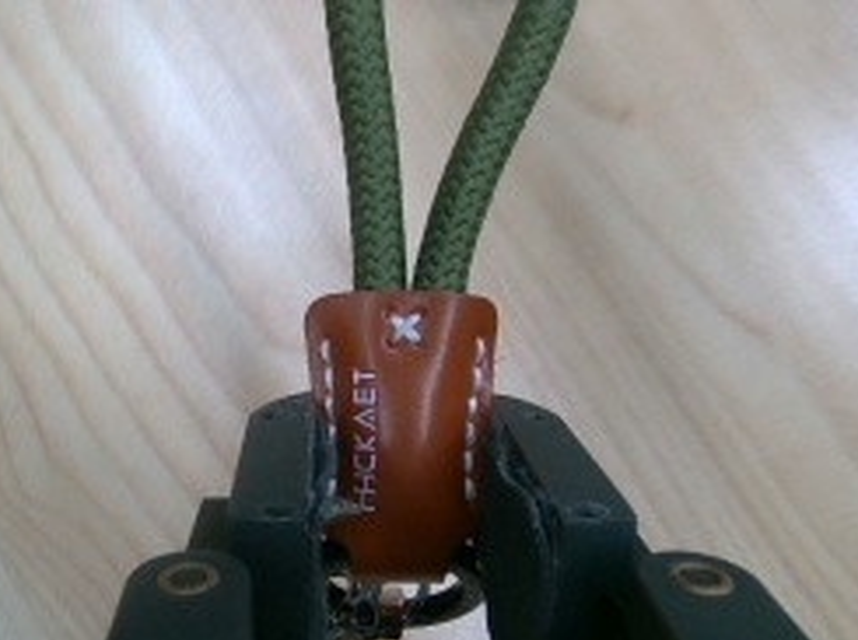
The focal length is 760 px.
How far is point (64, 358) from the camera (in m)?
0.165
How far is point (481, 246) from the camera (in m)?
0.182
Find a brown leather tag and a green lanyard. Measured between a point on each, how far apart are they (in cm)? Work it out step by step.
Brown leather tag: at (397, 340), depth ≈ 8.6 cm
Green lanyard: at (516, 78), depth ≈ 8.8 cm
Difference across the image ≈ 3.4 cm
Depth difference = 8.8 − 8.6 = 0.2 cm
Distance = √(difference across the image² + depth difference²) = √(3.4² + 0.2²) = 3.4 cm
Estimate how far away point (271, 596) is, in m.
0.075
